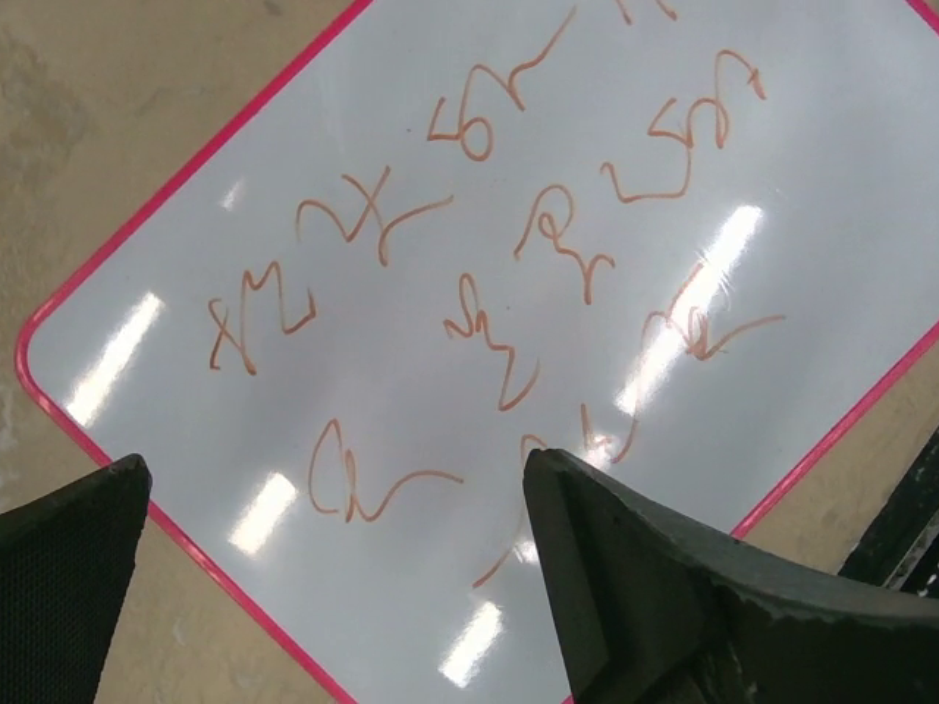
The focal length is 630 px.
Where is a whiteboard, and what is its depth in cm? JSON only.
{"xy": [589, 228], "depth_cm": 28.7}
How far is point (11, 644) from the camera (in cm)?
8.5
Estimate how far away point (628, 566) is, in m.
0.093
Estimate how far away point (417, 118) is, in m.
0.285
